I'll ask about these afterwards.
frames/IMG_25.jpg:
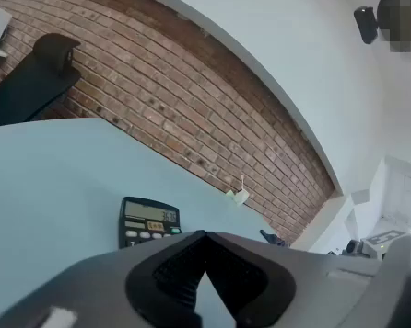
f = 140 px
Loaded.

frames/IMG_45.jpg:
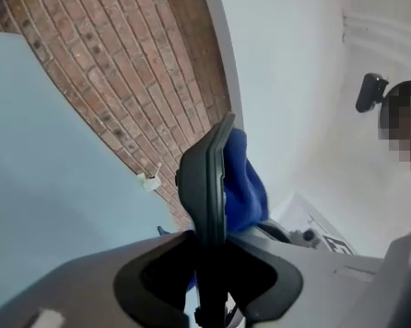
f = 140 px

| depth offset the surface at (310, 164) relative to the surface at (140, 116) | 121.0 cm |
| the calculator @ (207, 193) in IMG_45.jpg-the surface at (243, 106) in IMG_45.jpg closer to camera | the calculator @ (207, 193) in IMG_45.jpg |
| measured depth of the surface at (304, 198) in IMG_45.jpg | 169.6 cm |
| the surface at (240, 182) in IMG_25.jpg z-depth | 91.1 cm |
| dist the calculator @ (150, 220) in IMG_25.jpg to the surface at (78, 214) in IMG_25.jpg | 11.8 cm |
